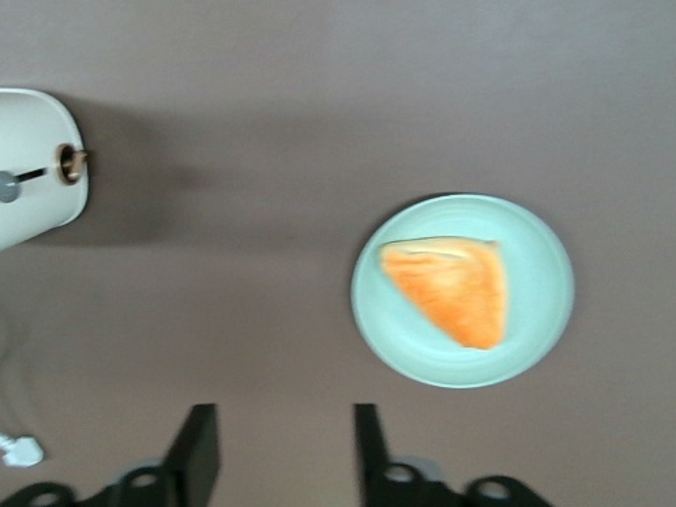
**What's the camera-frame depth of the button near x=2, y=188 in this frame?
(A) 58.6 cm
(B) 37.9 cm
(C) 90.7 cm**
B

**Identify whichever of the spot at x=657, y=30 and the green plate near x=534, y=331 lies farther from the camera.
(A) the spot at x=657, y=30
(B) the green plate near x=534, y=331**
B

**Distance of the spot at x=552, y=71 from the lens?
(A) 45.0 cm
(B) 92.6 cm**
A

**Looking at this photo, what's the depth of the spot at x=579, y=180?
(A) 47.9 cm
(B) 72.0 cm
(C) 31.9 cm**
A

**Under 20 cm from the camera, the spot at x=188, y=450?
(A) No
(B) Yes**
B

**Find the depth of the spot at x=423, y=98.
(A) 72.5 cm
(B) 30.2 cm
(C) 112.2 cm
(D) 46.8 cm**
D

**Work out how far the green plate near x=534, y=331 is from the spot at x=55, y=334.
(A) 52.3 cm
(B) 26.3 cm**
A

